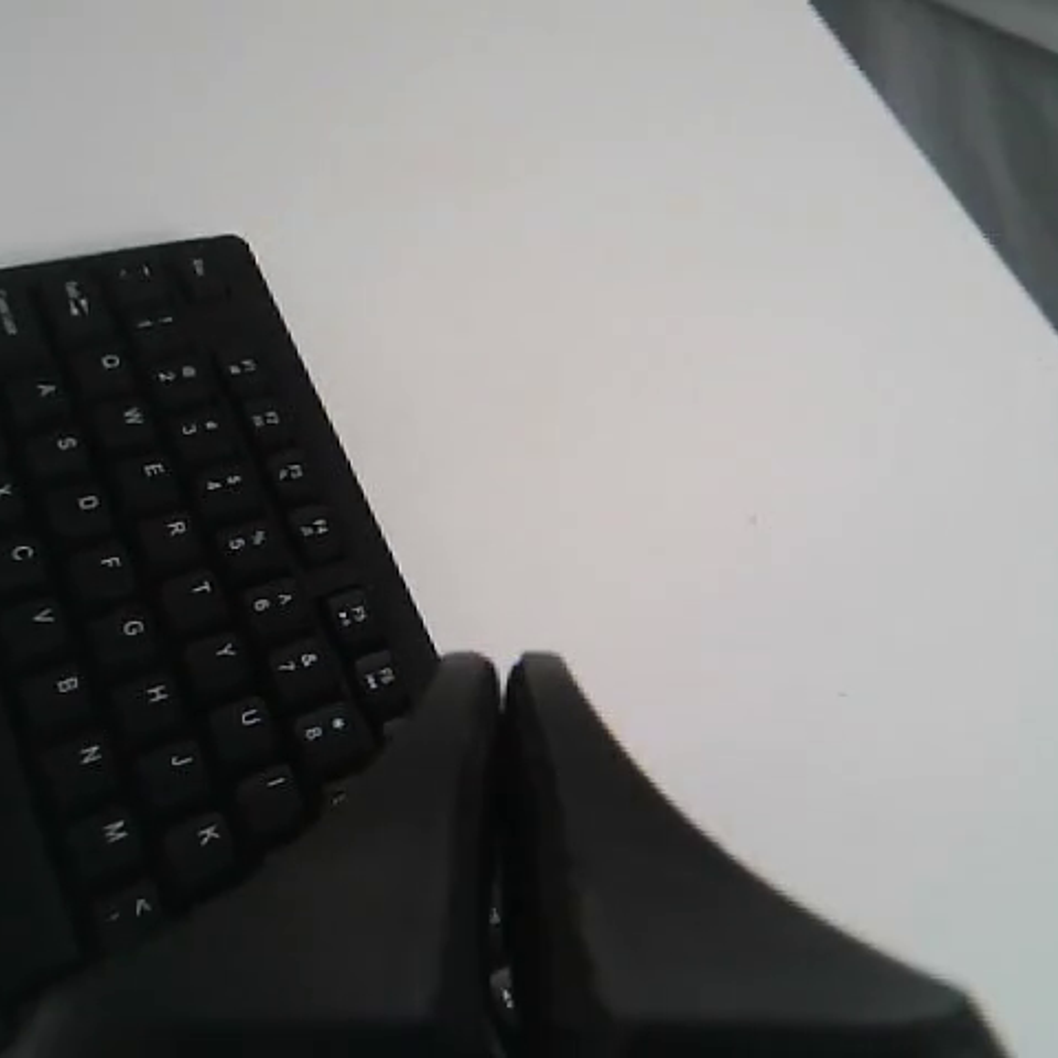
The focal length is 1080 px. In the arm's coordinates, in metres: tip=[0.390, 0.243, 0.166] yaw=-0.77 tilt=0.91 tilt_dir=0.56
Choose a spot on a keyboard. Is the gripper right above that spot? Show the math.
Keyboard: at (109, 638)
Spot straight below the gripper: (256, 964)
Offset right in the image ≈ -0.048 m
Offset up in the image ≈ 0.072 m
Image right, in the arm's axes = (cos(yaw), sin(yaw)) = (cos(-0.77), sin(-0.77)) = (0.718, -0.696)
Image up, in the arm's axes = (-sin(yaw), cos(yaw)) = (0.696, 0.718)
Move = offset right * image right + offset up * image up = -0.048 * (0.718, -0.696) + 0.072 * (0.696, 0.718) = (0.016, 0.085) m
Goal = tip + move = (0.390, 0.243) + (0.016, 0.085) = (0.406, 0.328) m
Distance to move = sqrt(0.016^2 + 0.085^2) = 0.086 m
Lined up (within 0.02 m)? 0.086 >= 0.02, so no
